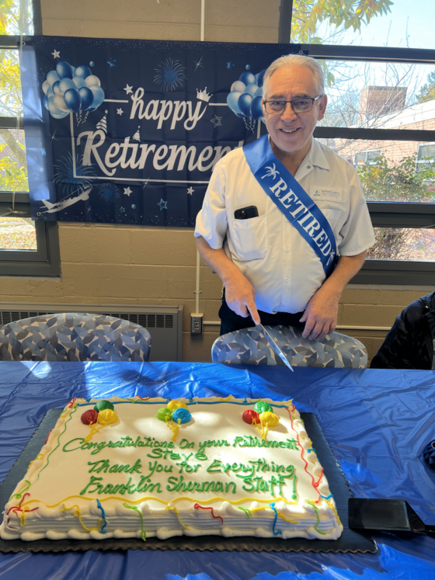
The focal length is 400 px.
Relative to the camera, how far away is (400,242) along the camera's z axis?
2627mm

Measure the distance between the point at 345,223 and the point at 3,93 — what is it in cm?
217

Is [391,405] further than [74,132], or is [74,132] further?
[74,132]

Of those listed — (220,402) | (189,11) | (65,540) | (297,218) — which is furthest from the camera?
(189,11)

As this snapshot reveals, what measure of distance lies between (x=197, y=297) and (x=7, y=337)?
4.12 ft

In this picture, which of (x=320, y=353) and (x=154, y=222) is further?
(x=154, y=222)

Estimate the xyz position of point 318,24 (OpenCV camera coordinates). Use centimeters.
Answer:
(59, -155, 235)

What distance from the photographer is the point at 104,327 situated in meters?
1.61

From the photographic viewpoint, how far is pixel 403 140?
2.50 meters

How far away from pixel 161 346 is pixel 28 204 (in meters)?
1.23

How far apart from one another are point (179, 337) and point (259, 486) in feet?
5.98

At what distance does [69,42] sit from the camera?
2262 millimetres

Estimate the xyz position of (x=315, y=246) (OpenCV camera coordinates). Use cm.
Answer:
(36, -16, 148)

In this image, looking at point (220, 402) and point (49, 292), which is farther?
point (49, 292)

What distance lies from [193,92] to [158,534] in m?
2.26

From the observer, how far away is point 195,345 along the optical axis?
268 centimetres

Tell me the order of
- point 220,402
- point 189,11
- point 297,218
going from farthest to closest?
point 189,11
point 297,218
point 220,402

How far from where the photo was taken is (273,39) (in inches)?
90.9

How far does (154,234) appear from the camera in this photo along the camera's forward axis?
99.0 inches

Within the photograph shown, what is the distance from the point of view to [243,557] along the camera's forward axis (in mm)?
681

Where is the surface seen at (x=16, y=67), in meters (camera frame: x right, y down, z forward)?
(-1.18, -1.31, 2.36)

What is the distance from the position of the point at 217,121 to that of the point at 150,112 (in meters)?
0.40

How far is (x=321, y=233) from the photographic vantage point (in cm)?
148
